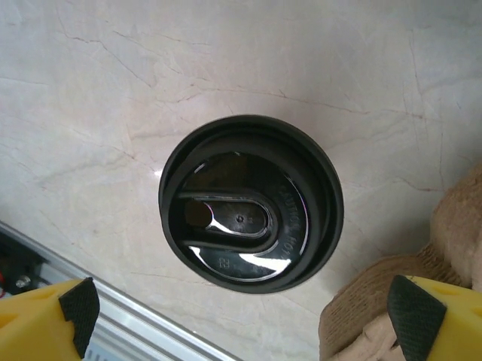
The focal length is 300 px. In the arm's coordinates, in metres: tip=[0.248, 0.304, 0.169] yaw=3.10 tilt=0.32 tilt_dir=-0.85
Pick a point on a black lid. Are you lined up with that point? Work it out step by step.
Black lid: pixel (251, 199)
Going straight down, the gripper lands at: (260, 243)
Gap right in the image ≈ -0.004 m
Gap up in the image ≈ 0.019 m
Image right, in the arm's axes = (cos(yaw), sin(yaw)) = (cos(3.10), sin(3.10)) = (-0.999, 0.042)
Image up, in the arm's axes = (-sin(yaw), cos(yaw)) = (-0.042, -0.999)
Move = gap right × image right + gap up × image up = -0.004 × (-0.999, 0.042) + 0.019 × (-0.042, -0.999) = (0.003, -0.019) m
New position = tip + move = (0.248, 0.304) + (0.003, -0.019) = (0.251, 0.285) m
Length of the move = √(0.003² + (-0.019)²) = 0.019 m
Lined up (within 0.02 m)? 0.019 < 0.02, so yes
